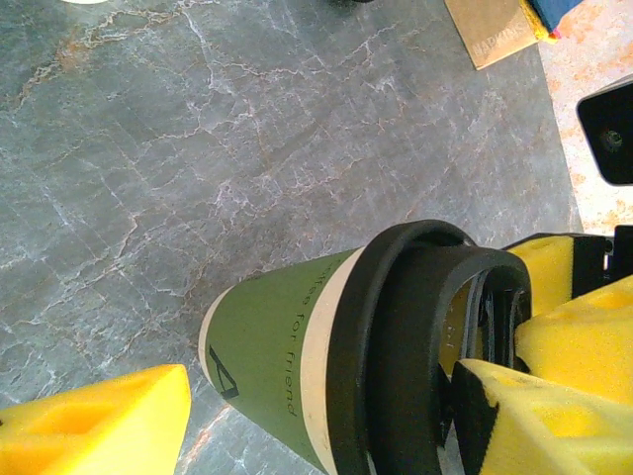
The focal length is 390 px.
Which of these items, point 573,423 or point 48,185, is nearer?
point 573,423

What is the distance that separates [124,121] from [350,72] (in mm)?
161

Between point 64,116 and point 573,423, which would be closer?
point 573,423

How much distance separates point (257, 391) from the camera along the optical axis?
4.85 inches

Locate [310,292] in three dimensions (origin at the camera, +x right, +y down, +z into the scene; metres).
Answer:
(0.000, 0.016, 0.114)

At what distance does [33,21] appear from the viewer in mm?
154

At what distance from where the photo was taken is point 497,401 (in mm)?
69

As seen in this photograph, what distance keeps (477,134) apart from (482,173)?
0.129 ft

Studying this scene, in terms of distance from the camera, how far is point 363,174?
0.266 m

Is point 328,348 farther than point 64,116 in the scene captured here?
No

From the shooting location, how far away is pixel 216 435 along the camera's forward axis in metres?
0.181

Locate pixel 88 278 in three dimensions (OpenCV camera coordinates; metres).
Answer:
(-0.090, 0.016, 0.156)

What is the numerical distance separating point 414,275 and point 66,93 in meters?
0.157

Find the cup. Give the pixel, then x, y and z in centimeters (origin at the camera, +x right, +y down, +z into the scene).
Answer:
(288,346), at (-0.7, 3.0, 10.9)

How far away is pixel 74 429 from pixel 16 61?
0.147 m

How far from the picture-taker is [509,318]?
0.395ft

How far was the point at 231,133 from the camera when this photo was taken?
0.205 metres

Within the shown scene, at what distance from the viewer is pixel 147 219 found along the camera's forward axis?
0.569 feet
